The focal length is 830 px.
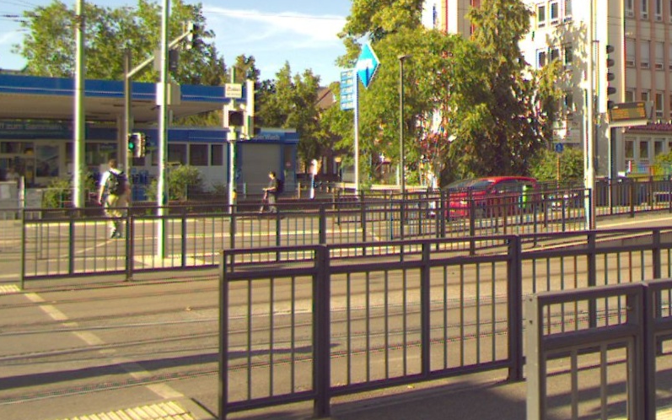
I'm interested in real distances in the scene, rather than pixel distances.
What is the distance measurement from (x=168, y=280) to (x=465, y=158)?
43.2 meters

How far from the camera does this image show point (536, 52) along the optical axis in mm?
59423

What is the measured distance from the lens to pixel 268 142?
56890 mm

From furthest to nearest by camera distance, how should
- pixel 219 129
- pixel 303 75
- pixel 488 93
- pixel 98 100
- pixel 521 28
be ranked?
pixel 303 75 → pixel 521 28 → pixel 219 129 → pixel 488 93 → pixel 98 100

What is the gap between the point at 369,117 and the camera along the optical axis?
5214cm

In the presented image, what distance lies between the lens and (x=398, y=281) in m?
10.6

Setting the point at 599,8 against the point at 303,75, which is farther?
the point at 303,75

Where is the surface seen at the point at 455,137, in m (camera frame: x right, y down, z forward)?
(7.99, -4.64, 54.35)

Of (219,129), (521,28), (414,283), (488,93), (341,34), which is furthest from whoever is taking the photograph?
(341,34)

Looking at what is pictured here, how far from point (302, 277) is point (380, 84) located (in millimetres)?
36028

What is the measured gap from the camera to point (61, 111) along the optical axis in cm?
5195

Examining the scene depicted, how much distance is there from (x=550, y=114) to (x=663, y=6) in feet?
40.2

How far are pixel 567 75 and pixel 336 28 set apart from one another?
18.2 metres

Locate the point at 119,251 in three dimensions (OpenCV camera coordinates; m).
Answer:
(-3.49, 0.63, 14.49)

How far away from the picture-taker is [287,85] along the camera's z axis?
78411 millimetres

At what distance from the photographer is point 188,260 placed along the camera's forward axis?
12.7m

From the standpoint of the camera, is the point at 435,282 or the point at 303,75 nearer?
the point at 435,282

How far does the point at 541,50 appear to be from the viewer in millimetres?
58241

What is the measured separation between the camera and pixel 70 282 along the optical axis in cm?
1111

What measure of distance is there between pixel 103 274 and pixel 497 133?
4457 centimetres

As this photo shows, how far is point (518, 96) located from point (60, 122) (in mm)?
27466

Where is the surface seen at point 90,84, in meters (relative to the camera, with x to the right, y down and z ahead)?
(-9.87, -5.00, 35.67)

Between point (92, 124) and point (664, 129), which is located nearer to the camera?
point (92, 124)
